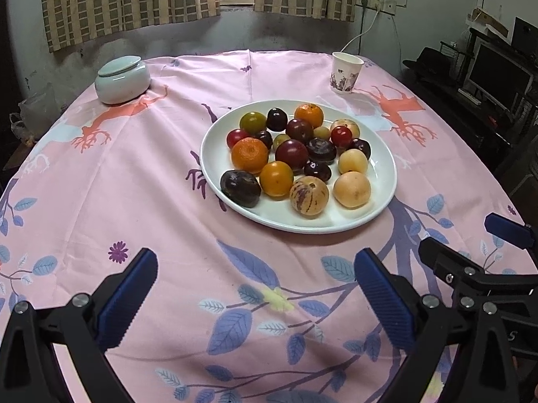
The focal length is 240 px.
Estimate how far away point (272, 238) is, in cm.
24.3
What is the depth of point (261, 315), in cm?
18.8
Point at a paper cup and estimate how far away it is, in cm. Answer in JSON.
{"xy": [346, 66], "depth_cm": 44.8}
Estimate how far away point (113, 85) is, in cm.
43.7
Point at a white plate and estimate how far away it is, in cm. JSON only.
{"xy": [337, 215], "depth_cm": 26.0}
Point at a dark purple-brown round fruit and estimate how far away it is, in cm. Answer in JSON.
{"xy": [299, 129], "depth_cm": 32.9}
